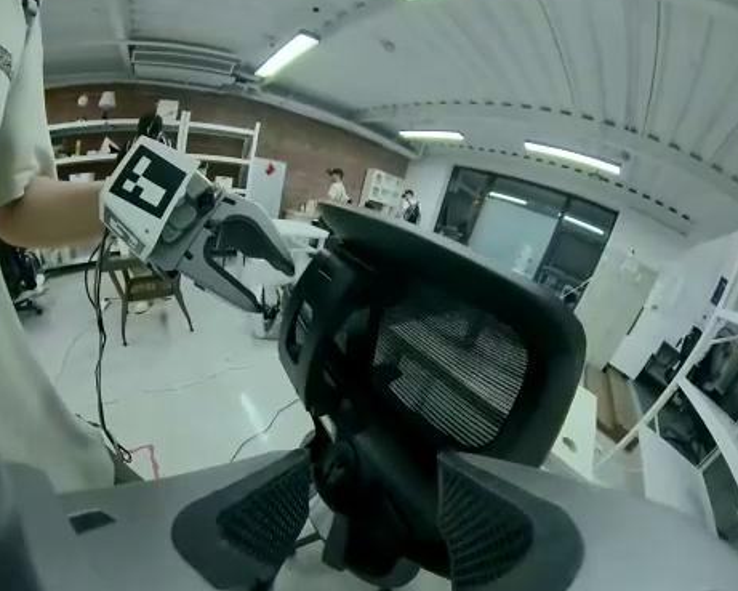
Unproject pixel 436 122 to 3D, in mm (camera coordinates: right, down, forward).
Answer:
(1100, -2931, 3659)

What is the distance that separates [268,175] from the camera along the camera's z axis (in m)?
3.482

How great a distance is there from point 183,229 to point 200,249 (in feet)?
0.082

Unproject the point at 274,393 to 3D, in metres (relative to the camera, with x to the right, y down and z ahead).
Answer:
(-0.614, 0.615, 1.412)

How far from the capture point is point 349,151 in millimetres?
4731

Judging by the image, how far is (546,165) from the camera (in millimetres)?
3763

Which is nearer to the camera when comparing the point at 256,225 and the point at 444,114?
the point at 256,225

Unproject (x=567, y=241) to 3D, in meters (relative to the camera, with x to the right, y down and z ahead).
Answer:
(3.678, -1.138, 3.810)

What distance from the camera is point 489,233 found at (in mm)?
4958

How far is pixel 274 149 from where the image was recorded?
3.821 metres

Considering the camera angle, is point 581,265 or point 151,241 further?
point 581,265

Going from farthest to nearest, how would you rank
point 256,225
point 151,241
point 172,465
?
point 172,465 > point 256,225 > point 151,241

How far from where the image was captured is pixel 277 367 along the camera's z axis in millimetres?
1636

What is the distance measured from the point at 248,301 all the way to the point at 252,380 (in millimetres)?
1507

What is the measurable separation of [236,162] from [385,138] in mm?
3049

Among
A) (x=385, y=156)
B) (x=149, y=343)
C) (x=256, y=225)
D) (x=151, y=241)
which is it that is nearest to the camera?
(x=151, y=241)

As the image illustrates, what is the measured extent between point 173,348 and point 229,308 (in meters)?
0.743

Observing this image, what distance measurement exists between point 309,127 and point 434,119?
217.4 cm

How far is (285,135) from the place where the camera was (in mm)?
3840

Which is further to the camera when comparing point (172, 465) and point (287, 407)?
point (287, 407)

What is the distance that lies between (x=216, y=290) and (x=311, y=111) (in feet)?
15.823

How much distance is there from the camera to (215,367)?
1467 mm

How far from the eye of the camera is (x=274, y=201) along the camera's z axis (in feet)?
12.179
